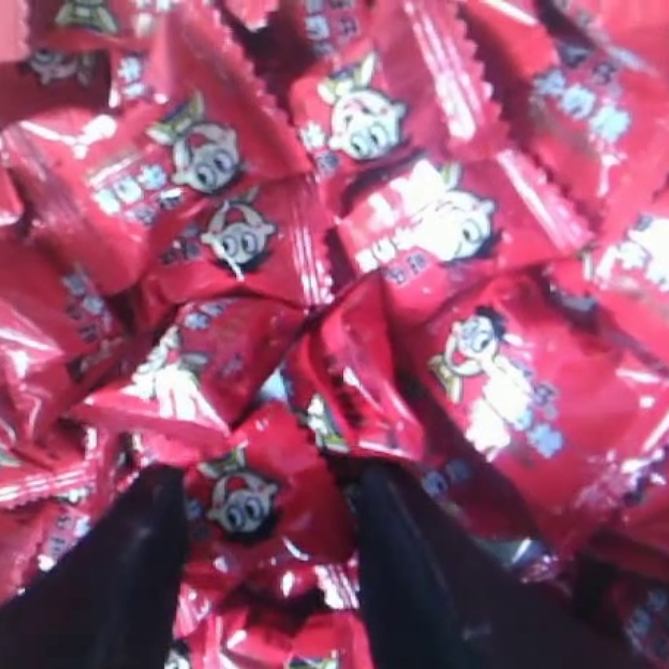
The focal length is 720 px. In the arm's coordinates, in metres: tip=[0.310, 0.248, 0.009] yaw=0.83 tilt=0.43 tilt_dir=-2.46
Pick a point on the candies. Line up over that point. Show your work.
Candies: at (398, 220)
Spot straight below the gripper: (274, 512)
Offset right in the picture ≈ 0.015 m
Offset up in the picture ≈ 0.049 m
Picture right, in the arm's axes = (cos(yaw), sin(yaw)) = (cos(0.83), sin(0.83)) = (0.675, 0.738)
Picture up, in the arm's axes = (-sin(yaw), cos(yaw)) = (-0.738, 0.675)
Move = offset right · picture right + offset up · picture up = 0.015 · (0.675, 0.738) + 0.049 · (-0.738, 0.675) = (-0.026, 0.044) m
Goal = tip + move = (0.310, 0.248) + (-0.026, 0.044) = (0.284, 0.292) m
Length of the move = √((-0.026)² + 0.044²) = 0.051 m
Lined up before moving (within 0.02 m)? 0.051 ≥ 0.02, so no
